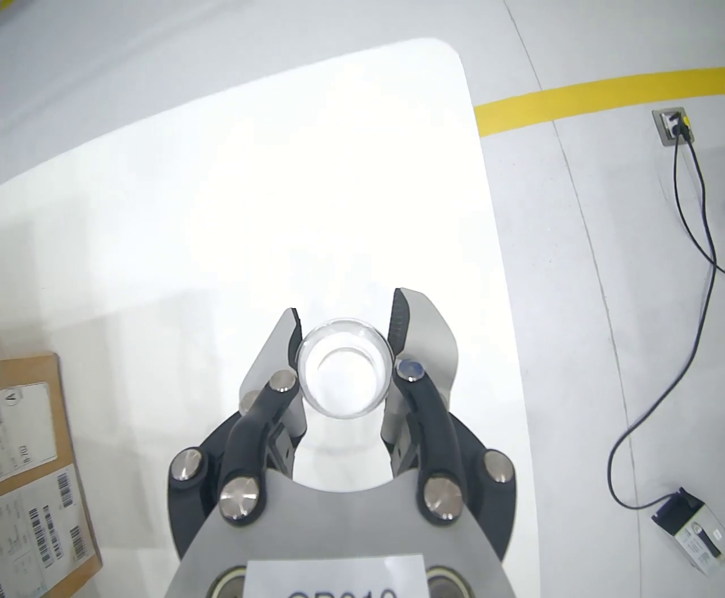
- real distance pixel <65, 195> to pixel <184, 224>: 146 mm
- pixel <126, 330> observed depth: 243 mm
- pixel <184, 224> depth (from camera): 236 mm
